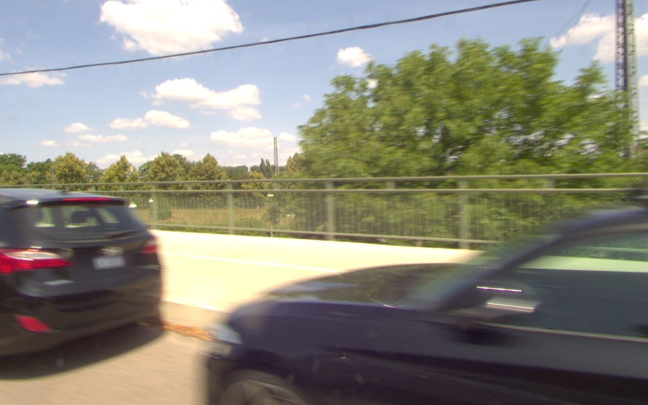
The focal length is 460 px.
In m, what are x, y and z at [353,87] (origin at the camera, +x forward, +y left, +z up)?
(14.01, -0.92, 3.41)

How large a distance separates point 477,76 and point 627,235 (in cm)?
980

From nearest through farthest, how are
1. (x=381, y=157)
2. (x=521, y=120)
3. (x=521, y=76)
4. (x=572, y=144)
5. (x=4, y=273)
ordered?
(x=4, y=273) < (x=381, y=157) < (x=521, y=76) < (x=521, y=120) < (x=572, y=144)

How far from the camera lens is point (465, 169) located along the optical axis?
976cm

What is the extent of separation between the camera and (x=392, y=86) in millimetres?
13109

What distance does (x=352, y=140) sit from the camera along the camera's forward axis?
10230mm

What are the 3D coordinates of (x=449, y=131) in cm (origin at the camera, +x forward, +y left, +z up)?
(1061, -287, 157)

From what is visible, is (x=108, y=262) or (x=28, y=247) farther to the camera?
(x=108, y=262)

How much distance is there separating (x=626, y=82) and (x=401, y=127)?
52.3ft

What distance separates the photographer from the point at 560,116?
1061 centimetres

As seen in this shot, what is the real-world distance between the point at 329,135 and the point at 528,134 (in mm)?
5431

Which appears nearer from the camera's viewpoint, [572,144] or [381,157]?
[381,157]

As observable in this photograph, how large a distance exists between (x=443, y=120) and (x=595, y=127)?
172 inches

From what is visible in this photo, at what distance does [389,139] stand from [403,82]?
2.03 meters

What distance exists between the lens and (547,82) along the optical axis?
1067 centimetres

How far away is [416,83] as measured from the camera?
36.9ft

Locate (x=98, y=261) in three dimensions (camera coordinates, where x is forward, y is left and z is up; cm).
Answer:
(382, 194, -48)

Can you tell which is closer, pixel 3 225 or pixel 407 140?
pixel 3 225

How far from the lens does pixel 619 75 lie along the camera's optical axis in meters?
21.0

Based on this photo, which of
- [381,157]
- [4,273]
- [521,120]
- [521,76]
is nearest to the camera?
[4,273]

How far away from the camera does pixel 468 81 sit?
1056 cm

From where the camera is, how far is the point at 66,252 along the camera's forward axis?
3.64 m

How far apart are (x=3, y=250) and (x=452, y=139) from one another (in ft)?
31.7
